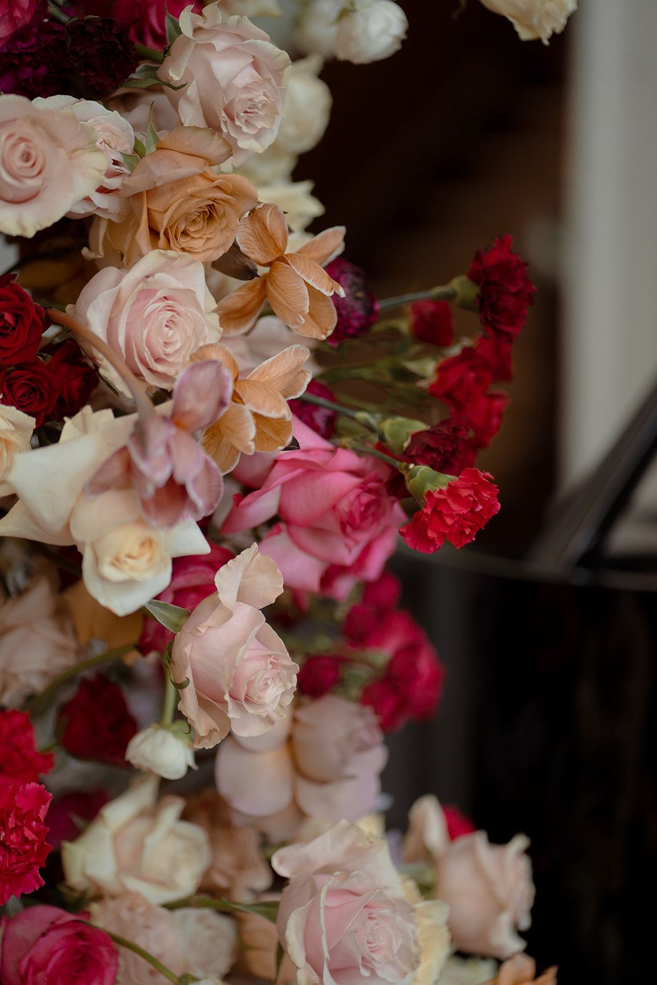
Of the two, the orchid bloom at [284, 277] and the mauve orchid at [172, 452], which one is farther back?
Answer: orchid bloom
Of the two, the cream rose at [151, 315] and the crimson carnation at [502, 288], which one is farther back?
Answer: crimson carnation
Of the two, the hot pink rose at [320, 514] and point [180, 500], which one is farther back?
Answer: hot pink rose at [320, 514]
Of the two, point [3, 659] and point [360, 663], which one is farther back?
Answer: point [360, 663]
